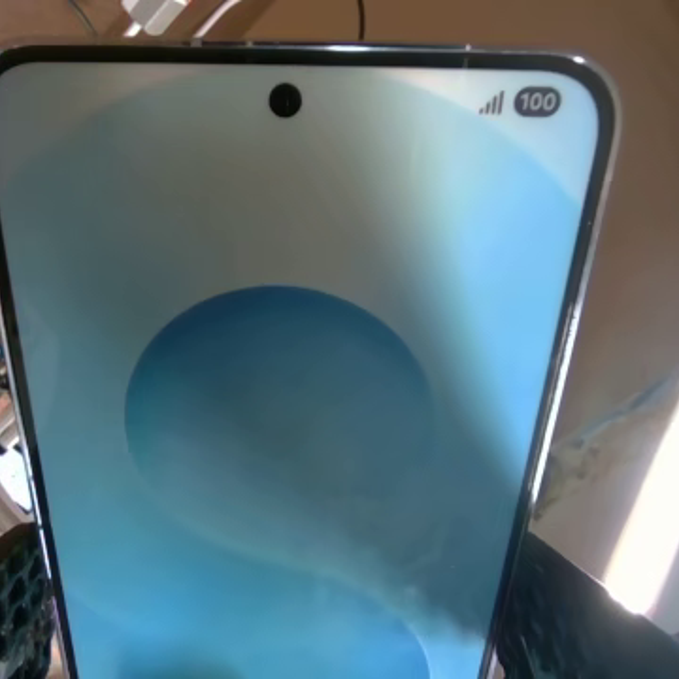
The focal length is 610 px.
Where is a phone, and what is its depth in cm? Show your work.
Position in the image: (289, 217)
Edges: (10, 362), (564, 362)
Size in pixels = 564 - 10 = 554 px
Real size ≈ 7.2 cm
Distance from the camera = focal length · real size / size in pixels = 610 · 7.2 / 554 = 7.9 cm
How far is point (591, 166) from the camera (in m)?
0.07
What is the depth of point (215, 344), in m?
0.08
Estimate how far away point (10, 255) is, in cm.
7.5
